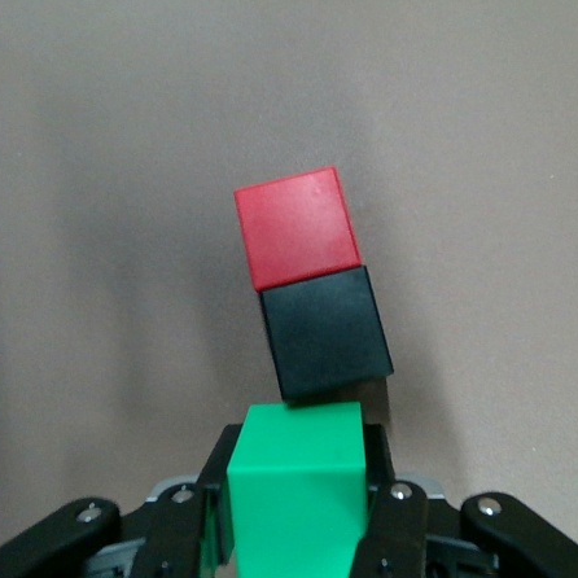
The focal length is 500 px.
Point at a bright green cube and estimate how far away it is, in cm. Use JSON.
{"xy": [298, 462], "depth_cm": 12.8}
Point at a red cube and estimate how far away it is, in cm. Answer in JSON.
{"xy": [298, 235], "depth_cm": 15.3}
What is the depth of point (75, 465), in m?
0.18
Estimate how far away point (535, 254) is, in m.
0.19
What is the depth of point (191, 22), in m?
0.22
